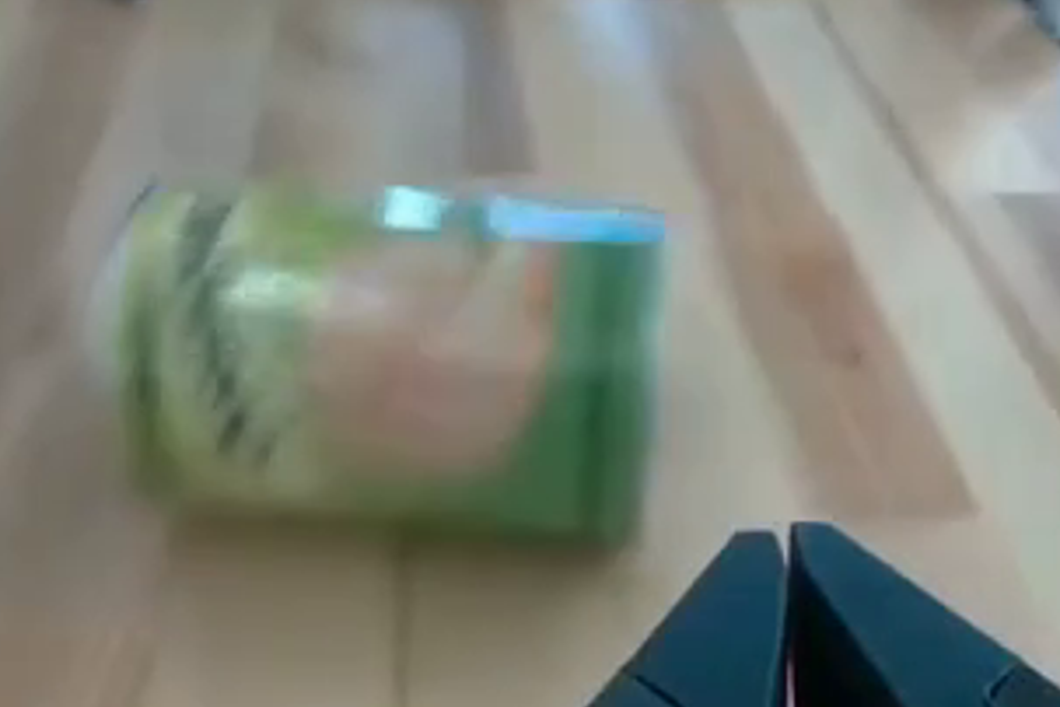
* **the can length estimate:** 0.103 m
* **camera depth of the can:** 0.208 m
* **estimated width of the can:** 0.067 m
